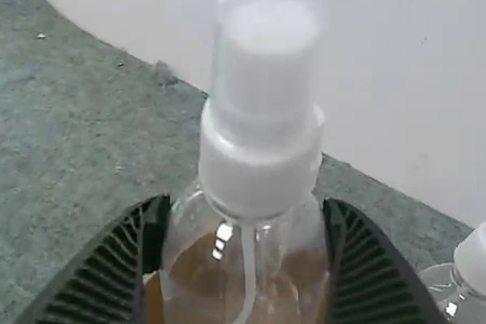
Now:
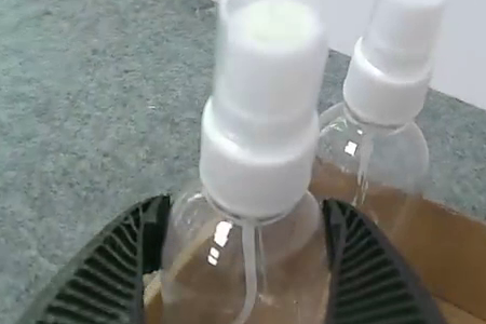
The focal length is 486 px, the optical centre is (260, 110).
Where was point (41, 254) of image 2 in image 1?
[18, 283]
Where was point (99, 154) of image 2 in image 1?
[71, 205]
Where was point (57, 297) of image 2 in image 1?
on the gripper
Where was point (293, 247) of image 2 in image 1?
moved
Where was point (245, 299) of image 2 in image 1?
moved
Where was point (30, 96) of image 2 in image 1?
[13, 150]
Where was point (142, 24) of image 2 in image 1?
[114, 94]
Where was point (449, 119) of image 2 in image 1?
[363, 194]
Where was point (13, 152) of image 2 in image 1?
out of view
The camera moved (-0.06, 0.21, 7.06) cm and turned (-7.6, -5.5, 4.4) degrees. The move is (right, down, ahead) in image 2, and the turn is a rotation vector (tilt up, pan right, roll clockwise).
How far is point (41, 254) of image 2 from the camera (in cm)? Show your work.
Match in image 1: (18, 283)
Lens distortion: small
Corrected for the turn = (18, 283) rotated by (7.6, 5.5, -4.4) degrees = (92, 223)
Parallax in x = 92 - 41 = 51 px
Pixels from centre = 92 - 260 = -168 px
Depth = (focal length * move right - pixels from centre * move ahead) / parallax = (486 * (-0.06) - (-168) * 7.06) / 51 = (-29.16 - (-1186.08)) / 51 = 1156.92 / 51 = 22.7 cm
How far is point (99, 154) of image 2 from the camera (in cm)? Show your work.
Match in image 1: (71, 205)
Lens distortion: small
Corrected for the turn = (71, 205) rotated by (7.6, 5.5, -4.4) degrees = (131, 149)
Parallax in x = 131 - 99 = 32 px
Pixels from centre = 131 - 260 = -129 px
Depth = (focal length * move right - pixels from centre * move ahead) / parallax = (486 * (-0.06) - (-129) * 7.06) / 32 = (-29.16 - (-910.74)) / 32 = 881.58 / 32 = 27.5 cm
